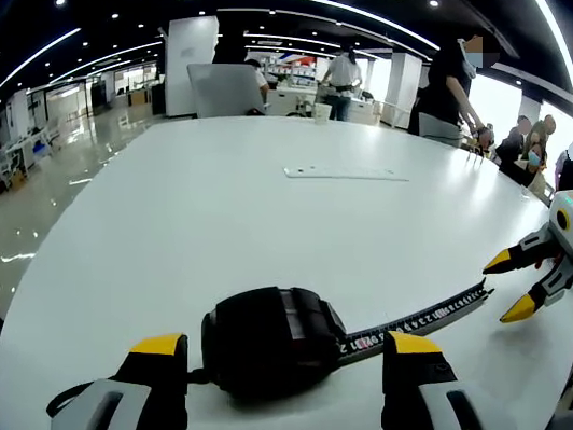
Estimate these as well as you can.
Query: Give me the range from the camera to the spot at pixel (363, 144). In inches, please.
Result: 28.2
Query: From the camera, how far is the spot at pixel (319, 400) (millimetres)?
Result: 131
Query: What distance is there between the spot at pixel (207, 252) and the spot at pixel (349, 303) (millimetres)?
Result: 171
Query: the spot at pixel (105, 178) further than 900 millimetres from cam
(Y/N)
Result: N.
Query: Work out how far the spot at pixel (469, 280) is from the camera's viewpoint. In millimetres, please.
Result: 240
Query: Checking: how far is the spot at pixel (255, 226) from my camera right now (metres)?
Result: 0.303
